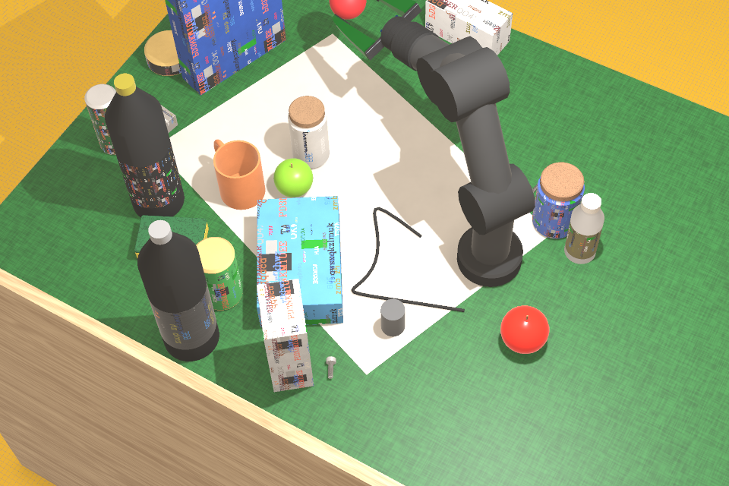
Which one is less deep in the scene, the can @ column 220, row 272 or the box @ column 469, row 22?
the can
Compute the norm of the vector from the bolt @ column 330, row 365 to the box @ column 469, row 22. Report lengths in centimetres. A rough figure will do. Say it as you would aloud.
sixty-eight centimetres
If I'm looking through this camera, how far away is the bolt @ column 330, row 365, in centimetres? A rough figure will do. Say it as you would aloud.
one hundred ninety-one centimetres
